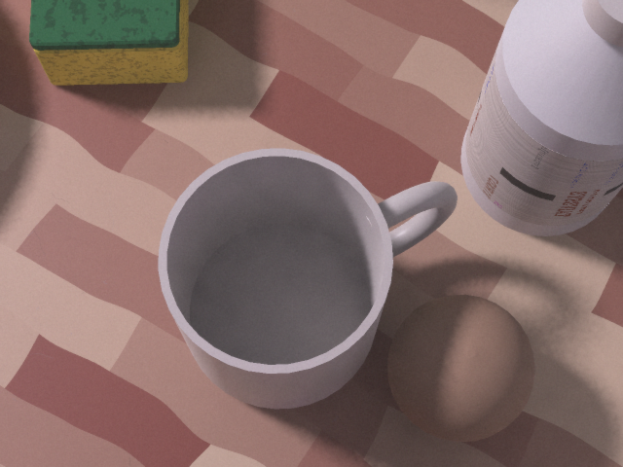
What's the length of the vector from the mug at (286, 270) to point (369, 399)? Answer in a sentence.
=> They're about 6.4 cm apart.
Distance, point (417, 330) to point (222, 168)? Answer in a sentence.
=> It comes to 9.5 cm.
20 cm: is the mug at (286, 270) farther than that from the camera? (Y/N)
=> Y
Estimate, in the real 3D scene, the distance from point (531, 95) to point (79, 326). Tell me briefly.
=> ~21.0 cm
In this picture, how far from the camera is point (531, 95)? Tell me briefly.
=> Looks like 36.2 cm.
